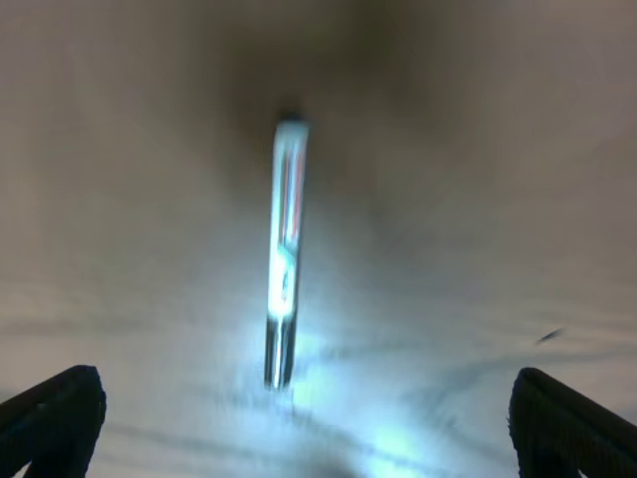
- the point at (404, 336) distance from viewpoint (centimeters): 23.3
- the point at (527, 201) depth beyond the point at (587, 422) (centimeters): 15.1
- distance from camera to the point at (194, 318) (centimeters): 23.3
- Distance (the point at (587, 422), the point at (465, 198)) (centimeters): 16.2
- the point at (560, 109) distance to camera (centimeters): 21.9
